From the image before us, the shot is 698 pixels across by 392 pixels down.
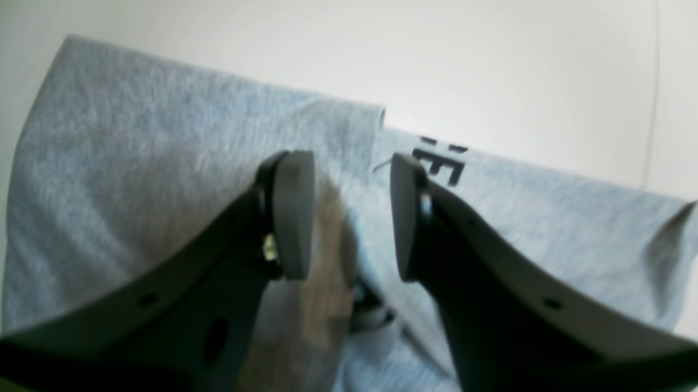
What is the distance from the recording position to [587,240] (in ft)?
0.67

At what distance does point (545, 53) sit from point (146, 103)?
291mm

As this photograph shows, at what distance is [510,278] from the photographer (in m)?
0.06

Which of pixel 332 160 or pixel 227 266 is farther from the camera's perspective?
pixel 332 160

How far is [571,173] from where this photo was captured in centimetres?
20.8

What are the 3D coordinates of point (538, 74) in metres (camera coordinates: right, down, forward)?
(0.139, -0.091, 0.220)

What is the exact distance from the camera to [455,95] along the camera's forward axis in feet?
0.71

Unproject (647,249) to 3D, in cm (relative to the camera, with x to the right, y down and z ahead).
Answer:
(20.5, 3.7, 20.3)

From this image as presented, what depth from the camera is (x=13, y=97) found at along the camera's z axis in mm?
203

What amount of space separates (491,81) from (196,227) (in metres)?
0.23

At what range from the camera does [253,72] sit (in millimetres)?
212

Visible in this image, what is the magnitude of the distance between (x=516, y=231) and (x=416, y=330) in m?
0.10

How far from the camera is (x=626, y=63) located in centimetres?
22.5

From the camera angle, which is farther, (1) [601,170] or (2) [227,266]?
(1) [601,170]

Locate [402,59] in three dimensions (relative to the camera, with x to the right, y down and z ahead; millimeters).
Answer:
(38, -100, 218)

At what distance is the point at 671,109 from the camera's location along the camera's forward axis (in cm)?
22.2

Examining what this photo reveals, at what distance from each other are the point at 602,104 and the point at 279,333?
278 mm

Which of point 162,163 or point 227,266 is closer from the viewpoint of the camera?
point 227,266

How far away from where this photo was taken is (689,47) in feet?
0.76

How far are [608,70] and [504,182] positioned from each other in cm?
12.5

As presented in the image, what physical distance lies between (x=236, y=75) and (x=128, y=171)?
0.318 ft
